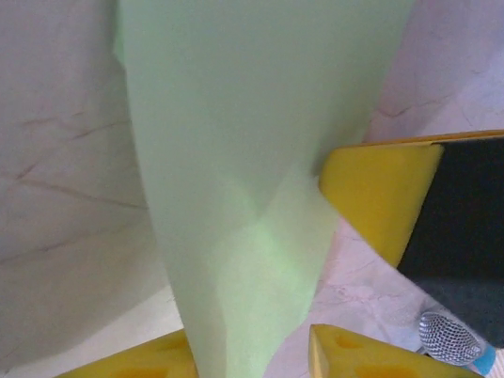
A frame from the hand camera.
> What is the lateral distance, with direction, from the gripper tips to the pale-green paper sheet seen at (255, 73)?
Roughly 0.1 centimeters left for the pale-green paper sheet.
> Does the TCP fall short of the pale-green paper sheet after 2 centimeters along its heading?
yes
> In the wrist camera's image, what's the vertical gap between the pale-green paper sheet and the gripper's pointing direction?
Target offset 6.1 centimeters up.
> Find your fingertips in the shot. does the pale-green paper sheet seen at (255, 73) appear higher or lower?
The pale-green paper sheet seen at (255, 73) is higher in the shot.
